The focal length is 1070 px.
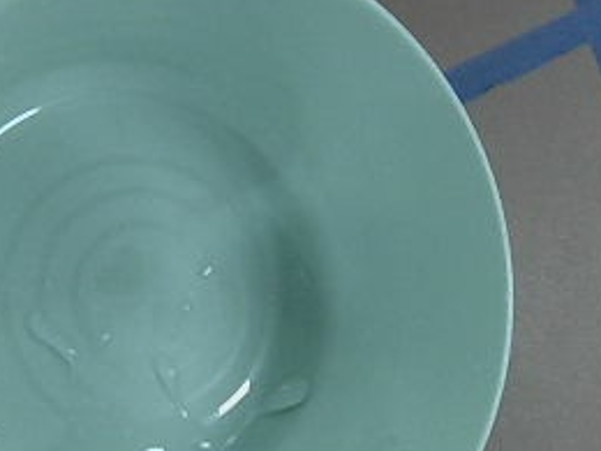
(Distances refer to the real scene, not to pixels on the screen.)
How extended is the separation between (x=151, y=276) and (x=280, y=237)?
31 mm

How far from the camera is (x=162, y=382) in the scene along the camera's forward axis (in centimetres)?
21.7

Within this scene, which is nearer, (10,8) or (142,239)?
(10,8)

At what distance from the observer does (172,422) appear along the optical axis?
0.709 ft

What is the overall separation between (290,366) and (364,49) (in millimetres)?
69

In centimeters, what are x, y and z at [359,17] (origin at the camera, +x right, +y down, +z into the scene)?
(1.1, -3.9, 20.6)

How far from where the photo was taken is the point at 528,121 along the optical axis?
0.941ft

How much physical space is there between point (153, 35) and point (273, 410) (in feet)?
0.26

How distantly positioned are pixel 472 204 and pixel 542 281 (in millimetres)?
74

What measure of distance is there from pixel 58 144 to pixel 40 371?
0.04 m

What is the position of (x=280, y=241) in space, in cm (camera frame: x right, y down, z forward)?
(-0.4, 0.4, 23.4)

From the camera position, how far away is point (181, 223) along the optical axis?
0.22 m

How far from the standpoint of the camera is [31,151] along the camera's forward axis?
8.21 inches

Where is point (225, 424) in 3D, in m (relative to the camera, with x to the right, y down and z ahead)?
(-0.016, 0.041, 0.221)

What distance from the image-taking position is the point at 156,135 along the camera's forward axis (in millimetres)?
222

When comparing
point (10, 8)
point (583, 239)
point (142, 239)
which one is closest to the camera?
point (10, 8)

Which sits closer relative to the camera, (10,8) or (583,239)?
(10,8)

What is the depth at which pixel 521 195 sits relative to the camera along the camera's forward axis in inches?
11.09

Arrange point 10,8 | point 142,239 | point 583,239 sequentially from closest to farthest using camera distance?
1. point 10,8
2. point 142,239
3. point 583,239

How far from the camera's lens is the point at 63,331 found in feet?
0.68

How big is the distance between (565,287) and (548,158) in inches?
1.40

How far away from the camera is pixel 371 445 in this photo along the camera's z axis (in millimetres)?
216
